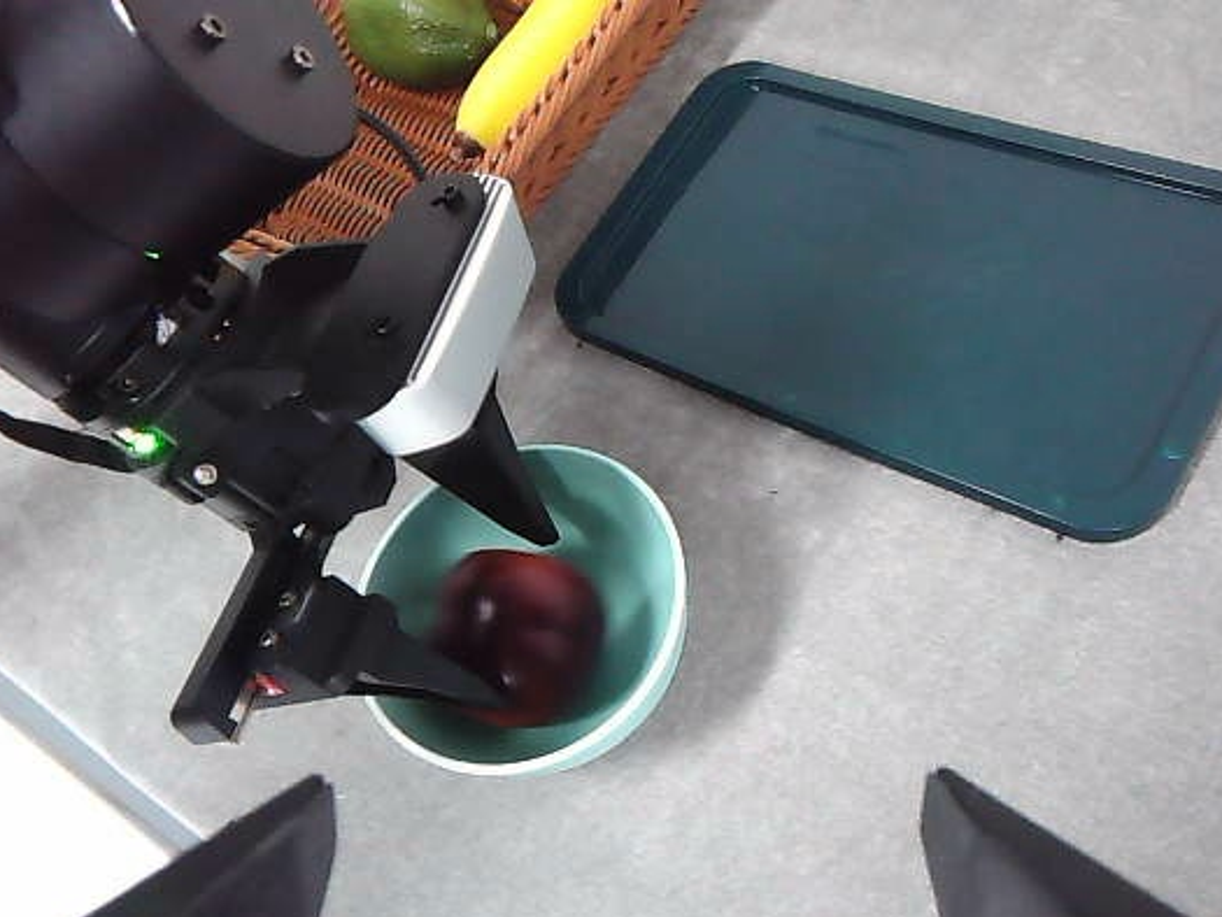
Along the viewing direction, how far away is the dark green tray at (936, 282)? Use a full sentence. As far as I can tell, the dark green tray at (936, 282) is 42.1 cm from the camera.
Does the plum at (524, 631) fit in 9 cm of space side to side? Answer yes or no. yes
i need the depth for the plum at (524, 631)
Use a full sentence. The z-distance from the camera to the plum at (524, 631) is 34.3 cm.
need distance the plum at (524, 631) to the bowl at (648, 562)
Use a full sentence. The distance of the plum at (524, 631) from the bowl at (648, 562) is about 5.3 cm.
